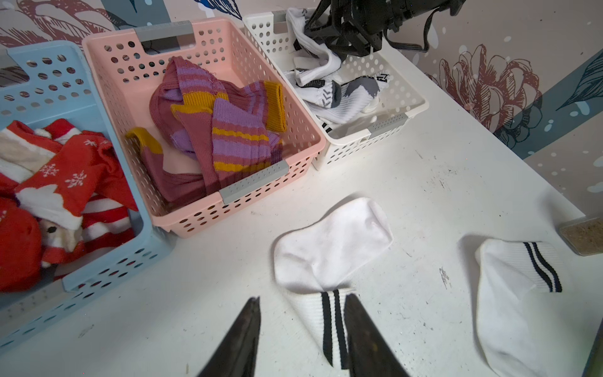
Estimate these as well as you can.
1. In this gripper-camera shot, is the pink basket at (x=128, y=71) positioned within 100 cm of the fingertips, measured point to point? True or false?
True
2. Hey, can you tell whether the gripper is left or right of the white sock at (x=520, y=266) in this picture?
Left
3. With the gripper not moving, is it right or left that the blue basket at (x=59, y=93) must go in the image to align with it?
Right
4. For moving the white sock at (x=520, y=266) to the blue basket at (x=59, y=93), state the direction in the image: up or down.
Up
